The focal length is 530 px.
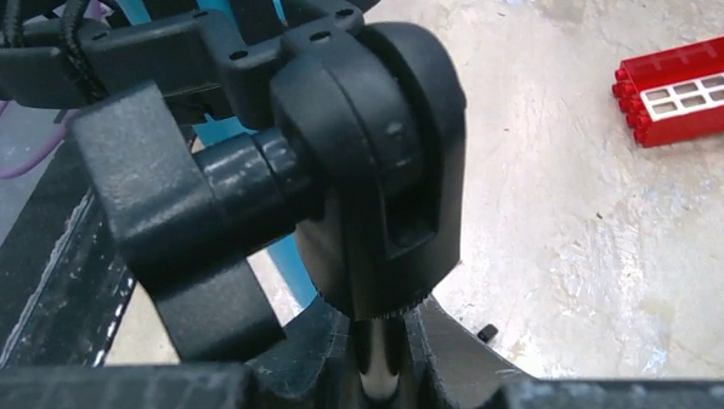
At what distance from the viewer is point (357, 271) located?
8.6cm

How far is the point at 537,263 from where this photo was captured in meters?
0.349

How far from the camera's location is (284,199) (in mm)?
79

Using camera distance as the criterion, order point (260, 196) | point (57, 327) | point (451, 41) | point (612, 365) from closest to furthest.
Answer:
point (260, 196), point (612, 365), point (57, 327), point (451, 41)

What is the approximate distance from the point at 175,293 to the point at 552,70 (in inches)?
16.77

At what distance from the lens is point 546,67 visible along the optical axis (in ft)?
1.451

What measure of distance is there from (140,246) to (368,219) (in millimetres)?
32

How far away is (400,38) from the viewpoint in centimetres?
7.9

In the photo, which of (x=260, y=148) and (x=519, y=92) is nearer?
(x=260, y=148)

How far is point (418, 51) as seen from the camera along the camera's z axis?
78mm

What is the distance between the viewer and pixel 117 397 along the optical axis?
0.033 metres

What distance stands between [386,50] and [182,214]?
3.8cm

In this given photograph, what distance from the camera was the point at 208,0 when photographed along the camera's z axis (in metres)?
0.140

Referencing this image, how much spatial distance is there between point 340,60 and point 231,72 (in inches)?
1.00

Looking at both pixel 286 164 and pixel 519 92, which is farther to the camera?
pixel 519 92

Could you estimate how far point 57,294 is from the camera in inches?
14.68

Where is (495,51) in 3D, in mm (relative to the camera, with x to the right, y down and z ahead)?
(117, -134, 458)

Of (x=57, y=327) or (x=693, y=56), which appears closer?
(x=57, y=327)

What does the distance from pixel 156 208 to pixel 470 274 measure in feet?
0.973

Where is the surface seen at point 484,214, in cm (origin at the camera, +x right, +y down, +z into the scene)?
(8.7, 0.7, 37.4)

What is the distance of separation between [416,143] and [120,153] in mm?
44

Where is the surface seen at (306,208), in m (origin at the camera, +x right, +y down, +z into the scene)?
(-0.008, 0.001, 0.081)

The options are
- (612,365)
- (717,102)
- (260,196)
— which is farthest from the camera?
(717,102)
